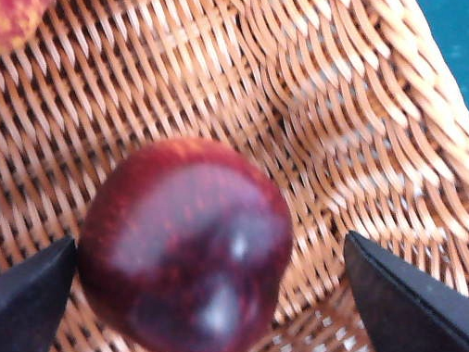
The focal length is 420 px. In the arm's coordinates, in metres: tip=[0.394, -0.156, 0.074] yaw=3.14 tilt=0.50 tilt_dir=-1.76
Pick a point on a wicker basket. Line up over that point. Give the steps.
Wicker basket: at (275, 39)
Spot straight below the gripper: (215, 245)
Offset right in the image ≈ 0.026 m
Offset up in the image ≈ 0.072 m
Image right, in the arm's axes = (cos(yaw), sin(yaw)) = (cos(3.14), sin(3.14)) = (-1.000, 0.002)
Image up, in the arm's axes = (-sin(yaw), cos(yaw)) = (-0.002, -1.000)
Move = offset right × image right + offset up × image up = 0.026 × (-1.000, 0.002) + 0.072 × (-0.002, -1.000) = (-0.026, -0.072) m
Target = tip + move = (0.394, -0.156) + (-0.026, -0.072) = (0.368, -0.228) m
Length of the move = √((-0.026)² + (-0.072)²) = 0.077 m
Lined up before the move (within 0.02 m)? 0.077 ≥ 0.02, so no
